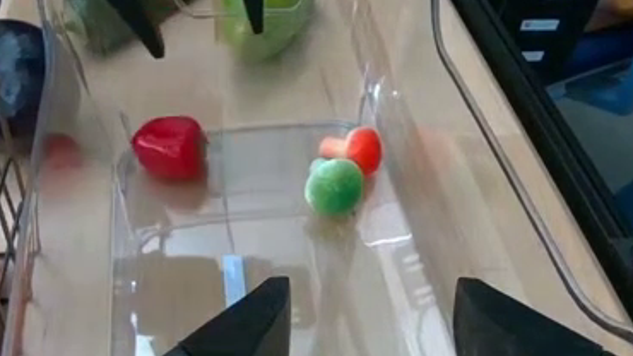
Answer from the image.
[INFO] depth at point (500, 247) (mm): 290
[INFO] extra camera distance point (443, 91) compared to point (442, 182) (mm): 60
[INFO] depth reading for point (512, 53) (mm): 413
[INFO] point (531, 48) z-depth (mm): 678
